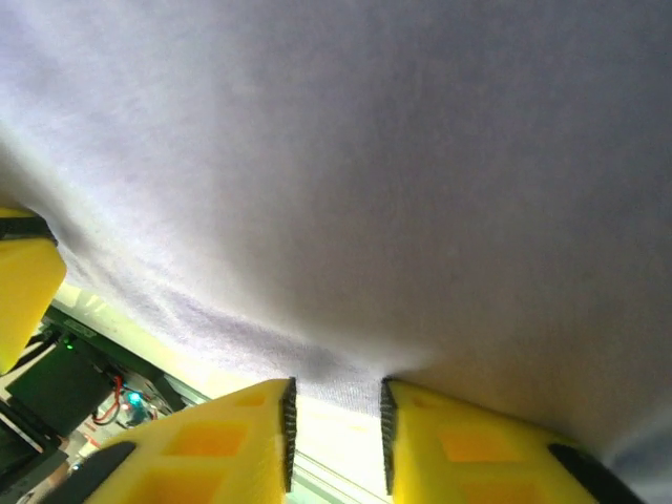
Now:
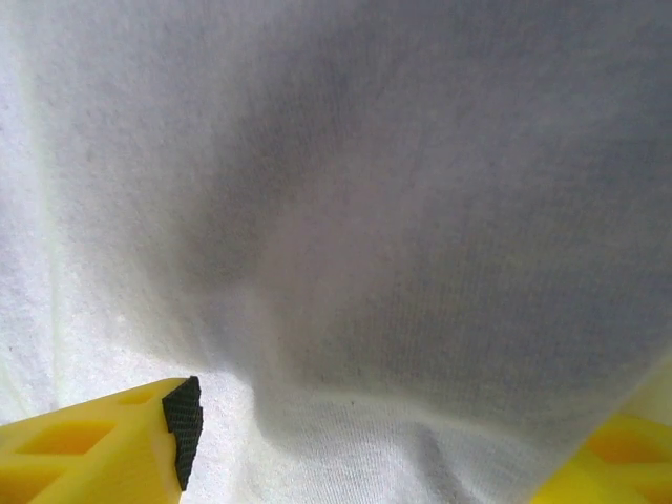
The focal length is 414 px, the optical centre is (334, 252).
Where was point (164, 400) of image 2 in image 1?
on the gripper
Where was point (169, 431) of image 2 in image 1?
on the gripper
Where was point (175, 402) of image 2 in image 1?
on the gripper
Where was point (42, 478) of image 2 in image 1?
on the gripper
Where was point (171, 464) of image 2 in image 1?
on the gripper
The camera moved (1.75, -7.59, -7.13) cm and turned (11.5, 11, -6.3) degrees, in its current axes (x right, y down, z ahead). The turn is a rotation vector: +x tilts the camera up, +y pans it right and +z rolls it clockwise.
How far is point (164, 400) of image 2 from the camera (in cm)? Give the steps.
Same point in image 1: it moves with the camera, so can't triangulate
Estimated depth ≈ 7.8 cm
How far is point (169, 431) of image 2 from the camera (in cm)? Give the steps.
Same point in image 1: it moves with the camera, so can't triangulate
Estimated depth ≈ 7.9 cm
